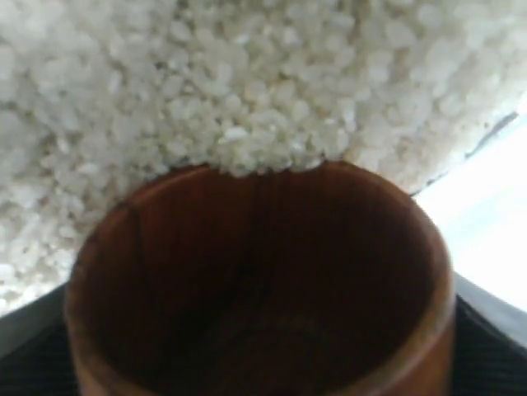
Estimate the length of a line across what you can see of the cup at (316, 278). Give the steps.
True size ≈ 7.4 cm
Edges: (70, 278), (452, 278)
Size in the image = 452 - 70 = 382 px
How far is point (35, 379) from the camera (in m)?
0.072
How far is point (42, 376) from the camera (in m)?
0.074
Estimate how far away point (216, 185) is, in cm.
9.6
